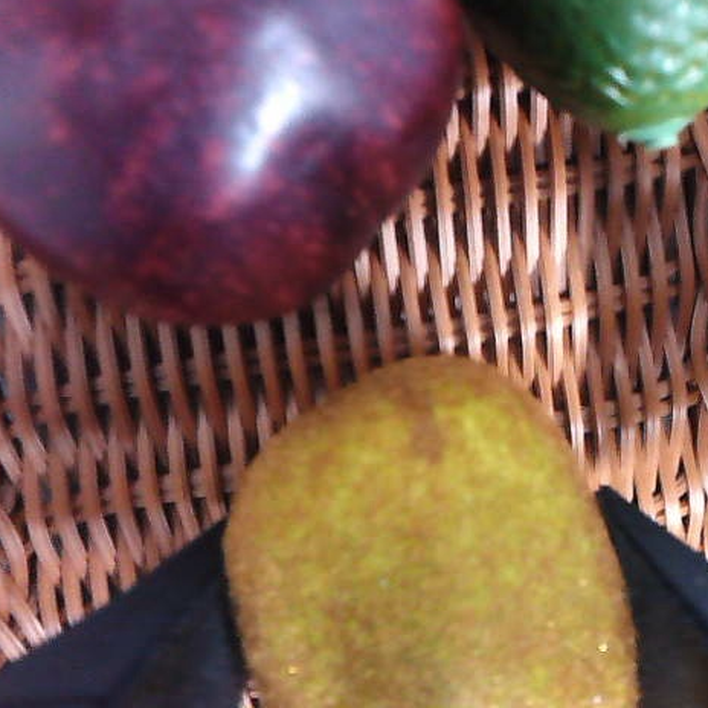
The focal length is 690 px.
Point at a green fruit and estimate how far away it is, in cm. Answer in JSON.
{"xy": [420, 559], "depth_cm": 8.1}
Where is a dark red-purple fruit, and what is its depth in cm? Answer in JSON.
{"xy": [197, 142], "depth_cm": 6.2}
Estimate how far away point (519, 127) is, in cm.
12.5
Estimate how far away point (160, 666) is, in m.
0.080
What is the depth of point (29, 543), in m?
0.128
